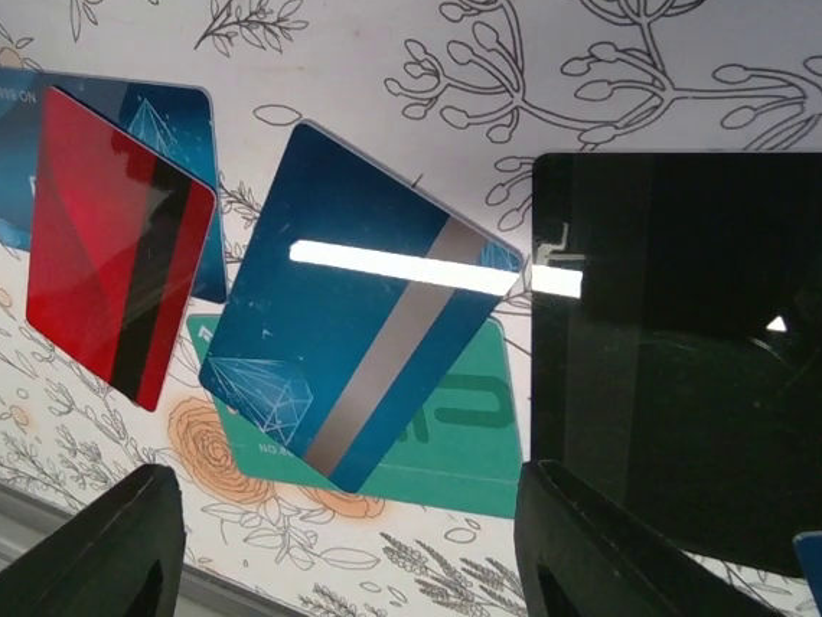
Q: Assuming the camera doesn't move, which way should the red credit card near (123, 212) be pushed sideways so it sits in the horizontal centre of the image?
A. right
B. left
A: A
Q: moving the gripper 2 inches forward: do the fingertips end up past the red credit card near (123, 212)?
A. No
B. Yes
A: A
Q: Assuming the fingertips can cover 1.6 inches in a straight line, is the blue VIP card near (374, 281) too far for them to reach?
A. No
B. Yes
A: B
